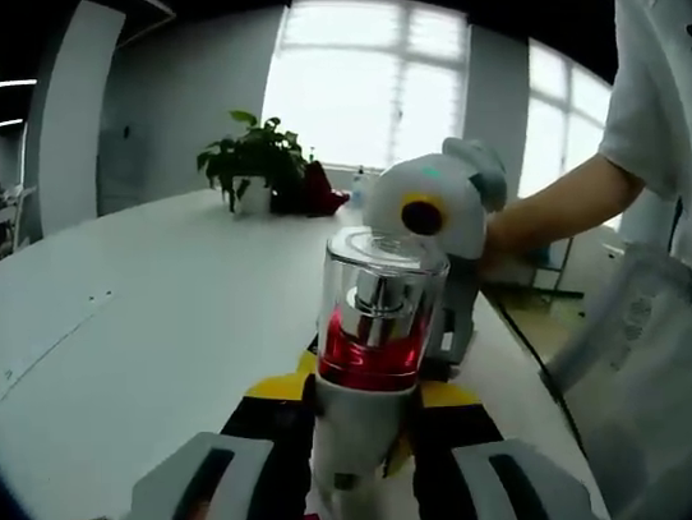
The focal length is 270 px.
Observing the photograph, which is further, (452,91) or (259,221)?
(452,91)

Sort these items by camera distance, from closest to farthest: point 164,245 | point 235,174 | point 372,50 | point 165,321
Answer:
point 165,321
point 164,245
point 235,174
point 372,50

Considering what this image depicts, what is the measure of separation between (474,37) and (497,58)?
0.30 m

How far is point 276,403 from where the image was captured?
8.4 cm

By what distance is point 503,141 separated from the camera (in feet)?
6.62

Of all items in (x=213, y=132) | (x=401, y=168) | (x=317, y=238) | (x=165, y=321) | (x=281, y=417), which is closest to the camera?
(x=281, y=417)

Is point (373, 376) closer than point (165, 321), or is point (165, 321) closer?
point (373, 376)

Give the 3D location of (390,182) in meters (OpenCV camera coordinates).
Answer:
(0.024, -0.042, 0.141)

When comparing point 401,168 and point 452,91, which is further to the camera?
point 452,91

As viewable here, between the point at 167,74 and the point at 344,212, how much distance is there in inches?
107.67

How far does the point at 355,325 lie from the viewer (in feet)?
0.27

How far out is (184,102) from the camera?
6.584ft

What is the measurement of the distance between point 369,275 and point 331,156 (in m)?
2.37

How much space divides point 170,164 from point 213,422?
2.87 m

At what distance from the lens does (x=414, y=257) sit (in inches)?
3.28

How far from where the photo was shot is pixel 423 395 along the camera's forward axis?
0.290 ft

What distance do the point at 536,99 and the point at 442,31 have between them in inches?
44.90

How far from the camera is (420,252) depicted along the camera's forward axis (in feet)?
0.28

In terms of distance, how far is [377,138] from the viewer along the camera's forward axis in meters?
2.17

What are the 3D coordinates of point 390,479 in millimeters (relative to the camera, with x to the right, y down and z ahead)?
(28, 154, 141)

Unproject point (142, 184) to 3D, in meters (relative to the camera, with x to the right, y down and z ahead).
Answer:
(-2.255, -0.812, 2.268)

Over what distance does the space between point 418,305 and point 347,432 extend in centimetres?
5.9

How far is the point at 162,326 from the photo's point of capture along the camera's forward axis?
0.27 meters
